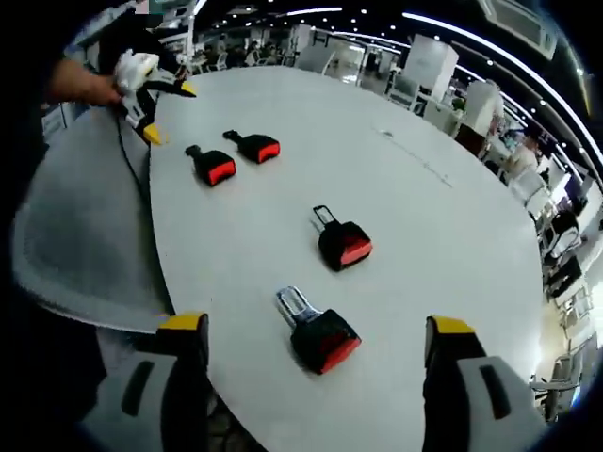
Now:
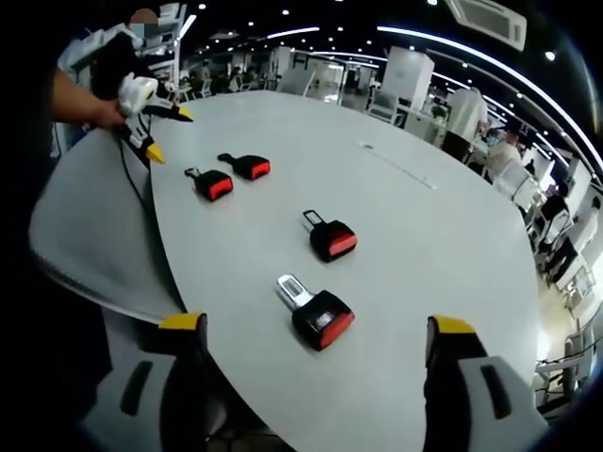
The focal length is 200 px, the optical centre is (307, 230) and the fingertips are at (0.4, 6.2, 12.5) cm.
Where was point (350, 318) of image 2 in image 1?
[357, 343]
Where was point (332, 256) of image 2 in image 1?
[343, 265]
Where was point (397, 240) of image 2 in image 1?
[413, 243]
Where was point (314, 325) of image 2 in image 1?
[316, 347]
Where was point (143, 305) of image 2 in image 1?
[132, 318]
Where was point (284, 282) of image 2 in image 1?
[285, 295]
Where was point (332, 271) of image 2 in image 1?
[341, 281]
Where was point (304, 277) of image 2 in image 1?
[309, 290]
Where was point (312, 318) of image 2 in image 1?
[314, 339]
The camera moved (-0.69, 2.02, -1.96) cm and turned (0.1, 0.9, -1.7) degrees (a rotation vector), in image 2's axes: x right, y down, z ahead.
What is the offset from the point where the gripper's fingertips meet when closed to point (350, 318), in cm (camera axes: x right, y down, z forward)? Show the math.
Match in image 1: (357, 343)
Lens distortion: too large to triangulate
Estimated depth ≈ 18.0 cm
Right of the camera ≈ 4.2 cm
Down from the camera ≈ 8.6 cm
Offset = (right, down, depth) - fingertips = (4.2, 8.6, 18.0) - (0.4, 6.2, 12.5) = (3.8, 2.4, 5.5) cm
If I closed now, would that point be between the fingertips? no
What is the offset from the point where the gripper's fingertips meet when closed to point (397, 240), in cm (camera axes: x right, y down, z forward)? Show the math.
Match in image 1: (413, 243)
Lens distortion: too large to triangulate
Estimated depth ≈ 29.8 cm
Right of the camera ≈ 14.3 cm
Down from the camera ≈ 1.6 cm
Offset = (right, down, depth) - fingertips = (14.3, 1.6, 29.8) - (0.4, 6.2, 12.5) = (13.9, -4.6, 17.3) cm
If I closed now, would that point be between the fingertips? no
